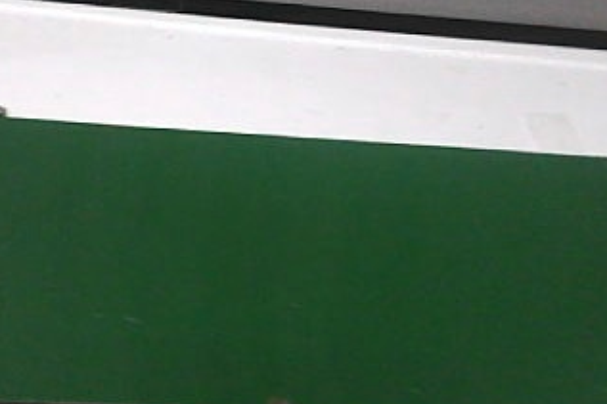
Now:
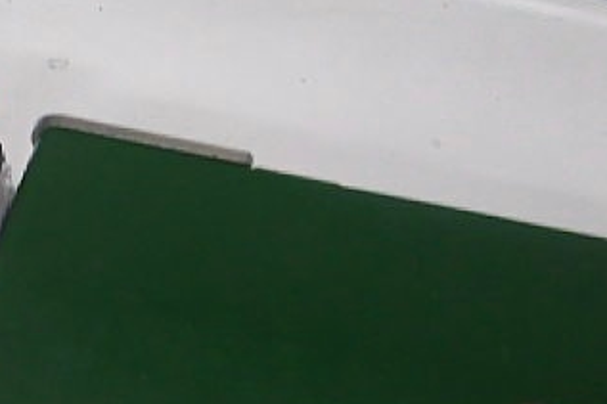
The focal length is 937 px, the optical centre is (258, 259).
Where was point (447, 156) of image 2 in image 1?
hidden
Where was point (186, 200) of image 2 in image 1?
out of view
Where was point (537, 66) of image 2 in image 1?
[247, 70]
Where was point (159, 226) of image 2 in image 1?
out of view
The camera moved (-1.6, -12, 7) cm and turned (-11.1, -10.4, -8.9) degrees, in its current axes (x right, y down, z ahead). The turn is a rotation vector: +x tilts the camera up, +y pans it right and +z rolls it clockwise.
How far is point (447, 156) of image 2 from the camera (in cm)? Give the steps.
Match in image 1: hidden, so can't triangulate
Depth ~ 42.9 cm
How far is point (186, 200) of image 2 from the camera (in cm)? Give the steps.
Match in image 1: out of view, so can't triangulate
Depth ~ 32.5 cm
